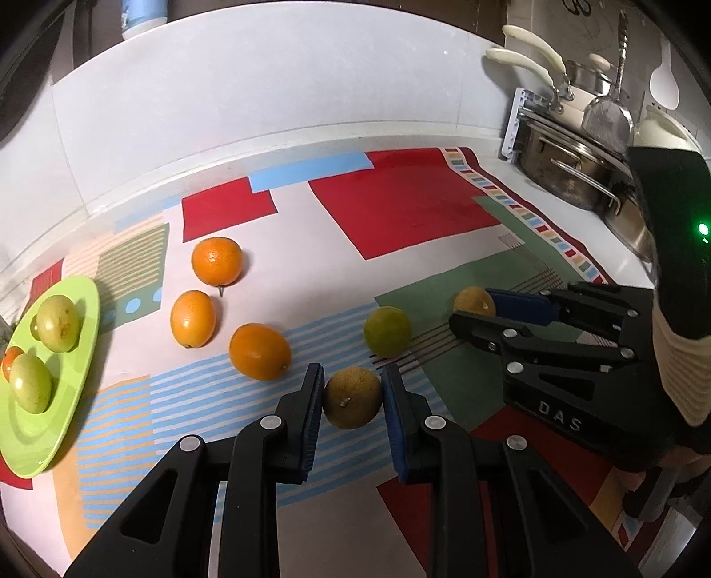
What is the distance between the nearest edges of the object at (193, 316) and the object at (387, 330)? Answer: About 3.6 inches.
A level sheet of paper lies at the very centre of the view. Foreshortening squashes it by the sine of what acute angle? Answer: About 47 deg.
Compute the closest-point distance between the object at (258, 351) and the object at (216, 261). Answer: About 2.3 inches.
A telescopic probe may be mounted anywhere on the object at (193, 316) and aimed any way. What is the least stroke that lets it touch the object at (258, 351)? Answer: About 1.0 inches.
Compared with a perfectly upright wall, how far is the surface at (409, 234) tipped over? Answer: About 90 deg.
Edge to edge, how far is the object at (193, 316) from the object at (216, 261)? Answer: About 0.9 inches.
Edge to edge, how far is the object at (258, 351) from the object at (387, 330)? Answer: About 1.6 inches.
